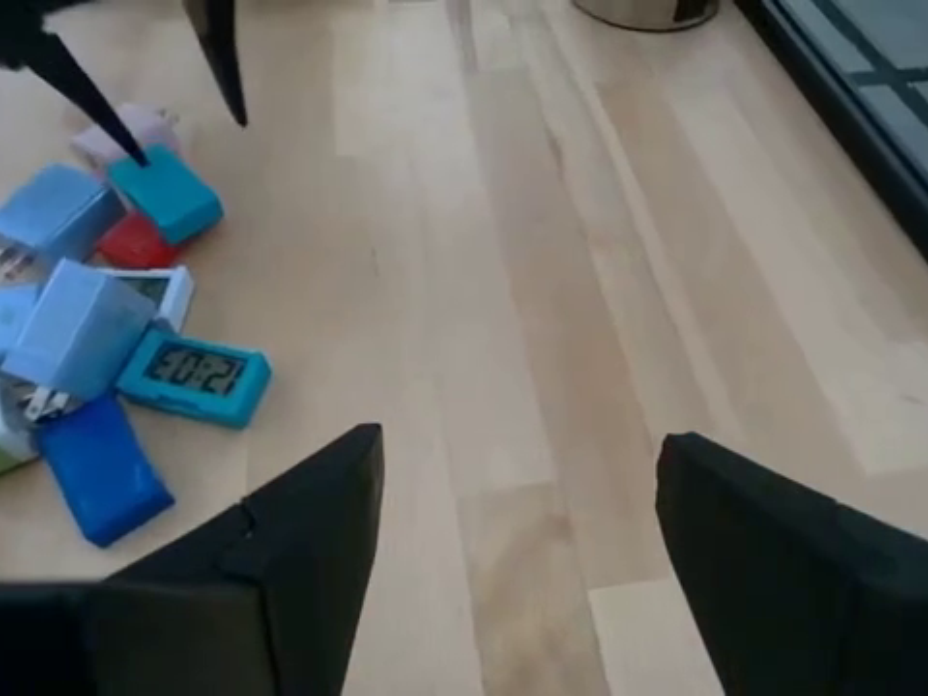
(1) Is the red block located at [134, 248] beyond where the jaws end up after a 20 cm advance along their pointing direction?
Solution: yes
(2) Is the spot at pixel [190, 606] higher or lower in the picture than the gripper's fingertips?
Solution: lower
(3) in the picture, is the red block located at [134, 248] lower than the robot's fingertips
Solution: no
